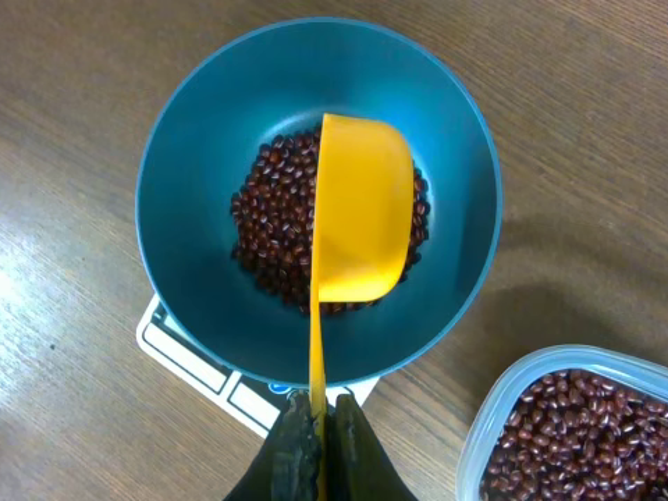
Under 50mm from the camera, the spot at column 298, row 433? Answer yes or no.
No.
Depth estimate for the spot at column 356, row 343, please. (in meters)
0.234m.
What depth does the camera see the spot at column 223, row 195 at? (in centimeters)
26.4cm.
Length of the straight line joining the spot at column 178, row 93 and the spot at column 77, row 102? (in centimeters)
17.7cm.
